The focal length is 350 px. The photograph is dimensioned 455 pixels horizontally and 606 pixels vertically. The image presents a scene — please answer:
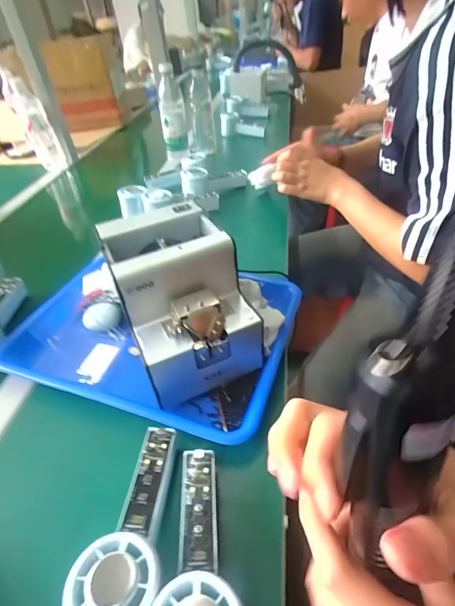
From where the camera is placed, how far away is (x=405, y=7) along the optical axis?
18.47 inches

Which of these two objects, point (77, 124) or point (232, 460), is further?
point (77, 124)

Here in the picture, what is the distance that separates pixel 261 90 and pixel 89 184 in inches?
30.28

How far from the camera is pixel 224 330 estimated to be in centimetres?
34.9

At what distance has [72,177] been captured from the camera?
109.8cm

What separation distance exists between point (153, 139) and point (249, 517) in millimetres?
1764

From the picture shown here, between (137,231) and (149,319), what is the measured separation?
0.101 meters

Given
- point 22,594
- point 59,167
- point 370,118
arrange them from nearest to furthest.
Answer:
point 22,594
point 59,167
point 370,118

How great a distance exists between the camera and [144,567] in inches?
9.06

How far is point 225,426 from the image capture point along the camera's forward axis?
0.359 m

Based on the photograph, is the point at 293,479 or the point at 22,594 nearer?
the point at 293,479

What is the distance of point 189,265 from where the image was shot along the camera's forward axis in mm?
352

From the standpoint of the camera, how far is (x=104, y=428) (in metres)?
0.372

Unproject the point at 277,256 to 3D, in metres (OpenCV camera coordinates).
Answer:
(0.129, -0.120, 0.901)

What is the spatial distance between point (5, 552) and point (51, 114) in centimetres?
106.5

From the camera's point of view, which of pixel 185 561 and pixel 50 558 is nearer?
pixel 185 561

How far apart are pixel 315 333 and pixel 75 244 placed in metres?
0.894

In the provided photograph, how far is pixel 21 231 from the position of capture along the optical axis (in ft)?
2.981

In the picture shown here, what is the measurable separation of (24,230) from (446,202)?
0.940 metres

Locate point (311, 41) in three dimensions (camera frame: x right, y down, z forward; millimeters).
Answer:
(540, -1685, 2256)

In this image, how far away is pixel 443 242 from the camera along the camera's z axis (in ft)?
1.593

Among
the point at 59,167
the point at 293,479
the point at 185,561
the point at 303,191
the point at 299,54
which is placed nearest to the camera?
the point at 293,479

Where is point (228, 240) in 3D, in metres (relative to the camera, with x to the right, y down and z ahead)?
(0.001, -0.063, 0.355)
